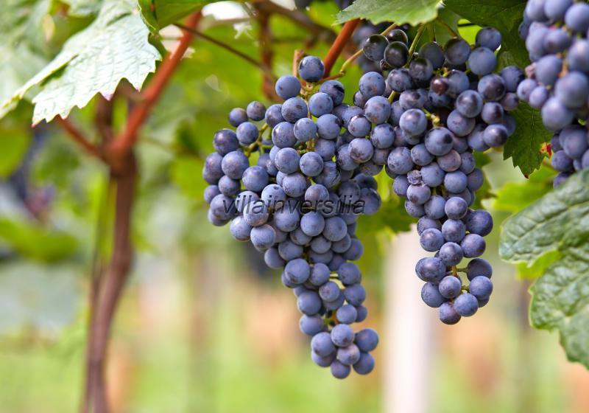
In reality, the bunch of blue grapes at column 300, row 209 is 8.6 cm wide.
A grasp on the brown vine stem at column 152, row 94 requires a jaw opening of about 1.1 cm.
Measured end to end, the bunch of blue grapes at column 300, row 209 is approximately 15.7 cm.
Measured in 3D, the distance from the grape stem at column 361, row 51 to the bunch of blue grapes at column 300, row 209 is 8.8 cm.
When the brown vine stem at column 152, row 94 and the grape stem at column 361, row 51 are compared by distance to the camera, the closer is the grape stem.
